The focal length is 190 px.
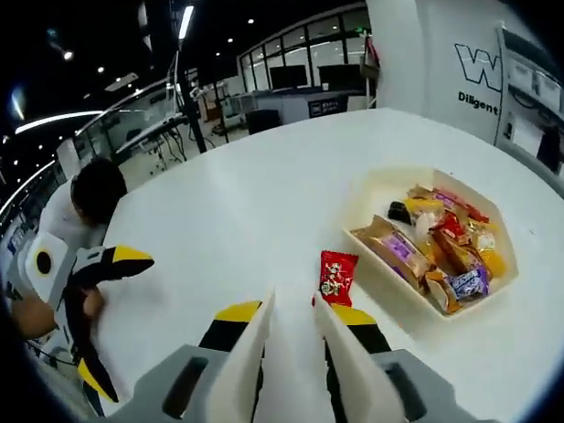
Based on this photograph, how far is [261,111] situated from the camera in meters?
2.32

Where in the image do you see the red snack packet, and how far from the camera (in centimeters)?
(335,276), 14.1 centimeters

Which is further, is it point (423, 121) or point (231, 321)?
point (423, 121)

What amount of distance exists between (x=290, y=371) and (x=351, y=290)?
0.271ft

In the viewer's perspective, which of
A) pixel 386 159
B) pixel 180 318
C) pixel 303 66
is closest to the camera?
pixel 180 318

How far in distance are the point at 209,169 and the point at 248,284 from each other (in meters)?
0.31

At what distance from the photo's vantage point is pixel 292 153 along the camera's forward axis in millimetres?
388

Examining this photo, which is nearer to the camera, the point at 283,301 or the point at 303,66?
the point at 283,301

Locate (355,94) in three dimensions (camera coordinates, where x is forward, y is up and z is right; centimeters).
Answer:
(187.9, 140.4, 84.6)

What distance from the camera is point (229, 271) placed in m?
0.18

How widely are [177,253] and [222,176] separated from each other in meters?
0.19

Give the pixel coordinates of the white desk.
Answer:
(226, 217)

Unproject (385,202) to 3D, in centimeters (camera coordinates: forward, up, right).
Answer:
(20.9, 1.2, 12.4)

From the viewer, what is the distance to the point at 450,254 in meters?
0.12

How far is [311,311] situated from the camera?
136 mm

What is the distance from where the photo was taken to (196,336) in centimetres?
12.7

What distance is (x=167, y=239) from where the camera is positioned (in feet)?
0.77

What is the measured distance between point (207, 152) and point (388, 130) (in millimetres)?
525

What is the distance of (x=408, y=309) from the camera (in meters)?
0.12
